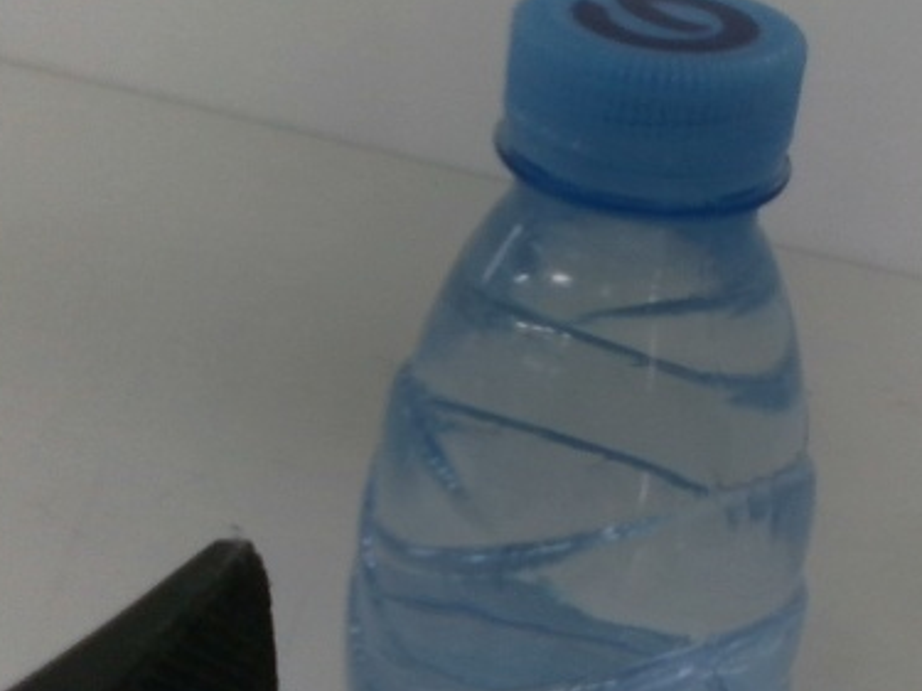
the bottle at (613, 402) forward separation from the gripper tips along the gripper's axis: 20.3 cm
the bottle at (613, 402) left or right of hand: right
